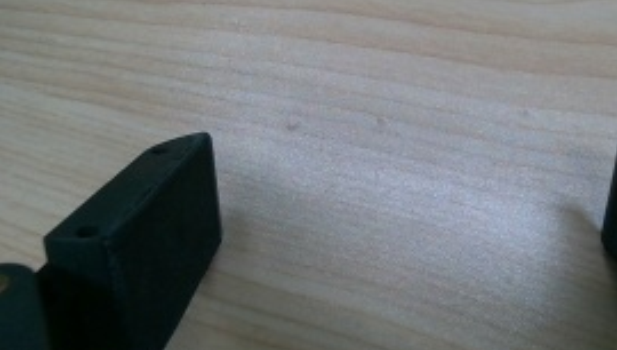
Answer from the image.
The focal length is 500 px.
Prompt: Give the depth of pixel [579, 85] relative to the camera. Report lengths in meters. Roughly is fine.
Response: 0.11 m

Prompt: How far are pixel [561, 175] and pixel [87, 81] from each other (meters)? Roughly is fine.
Response: 0.11 m

Prompt: what is distance between pixel [533, 339] and pixel [300, 323]
Report lengths in meters. Roughly is fine.
Response: 0.04 m

Prompt: If I'm looking through this camera, how far away is pixel [465, 19] (meters)? Roughly is fine.
Response: 0.12 m

